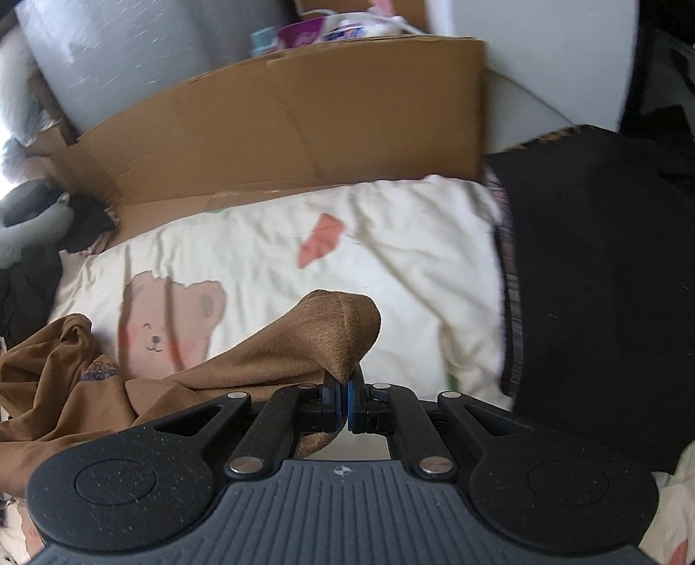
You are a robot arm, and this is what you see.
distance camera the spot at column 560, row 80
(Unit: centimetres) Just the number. 24.5
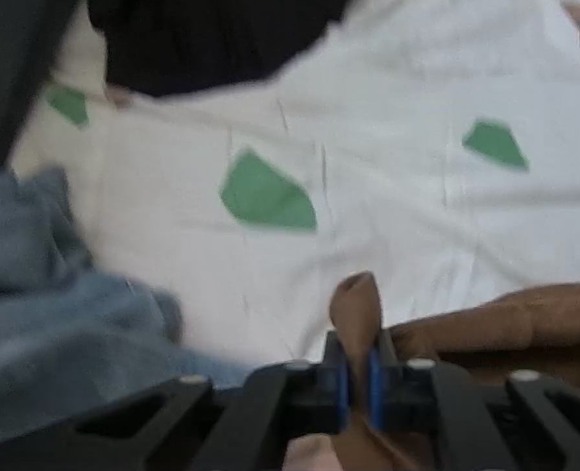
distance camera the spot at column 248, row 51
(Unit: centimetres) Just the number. 37.1
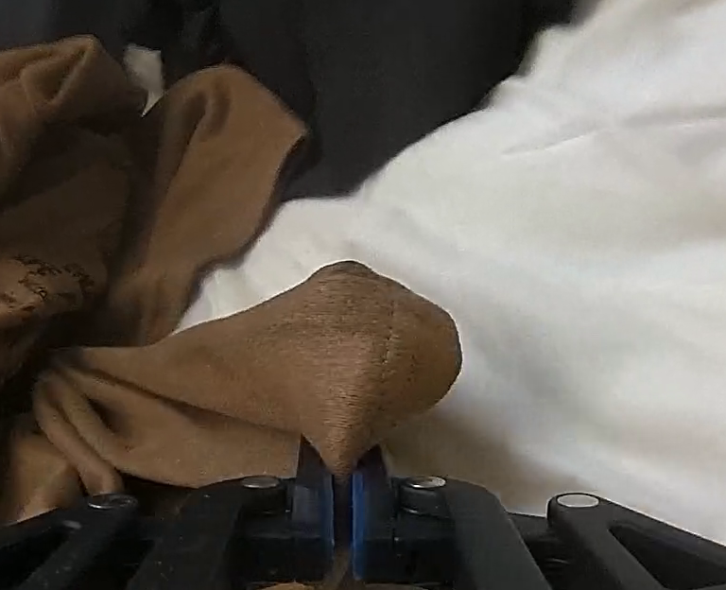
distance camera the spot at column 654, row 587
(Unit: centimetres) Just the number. 6.6
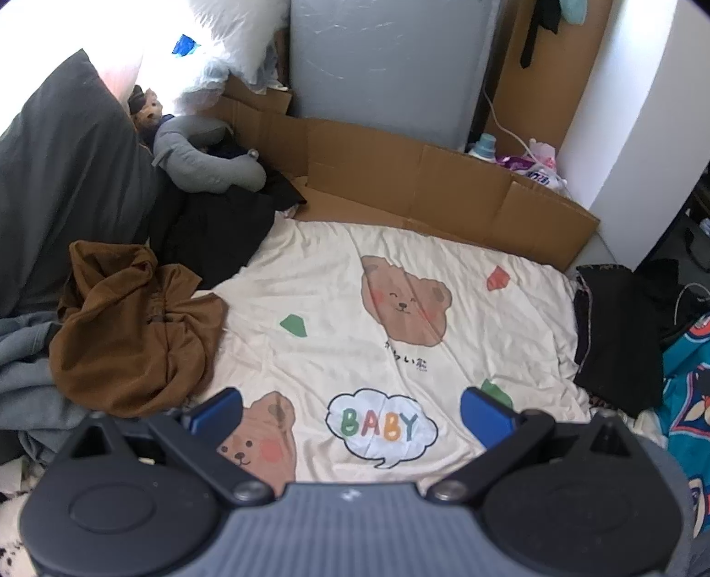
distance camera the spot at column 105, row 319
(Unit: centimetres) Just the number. 44.0
